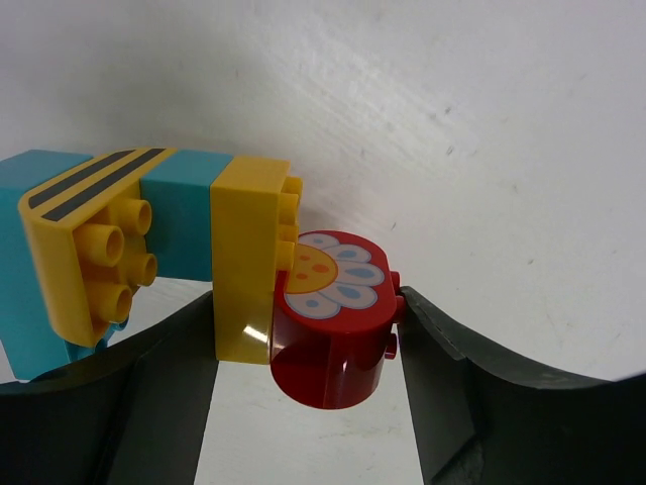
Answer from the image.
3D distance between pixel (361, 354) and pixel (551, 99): 15.4 cm
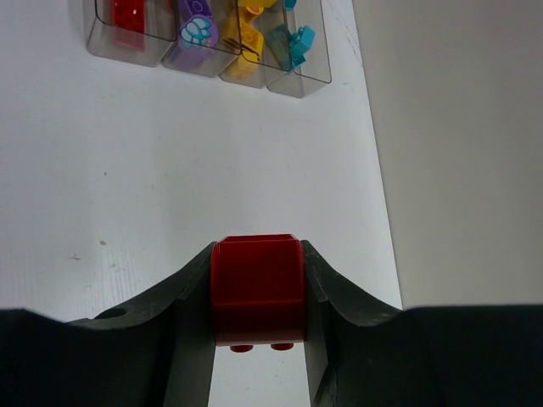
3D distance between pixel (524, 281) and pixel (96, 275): 54.8 cm
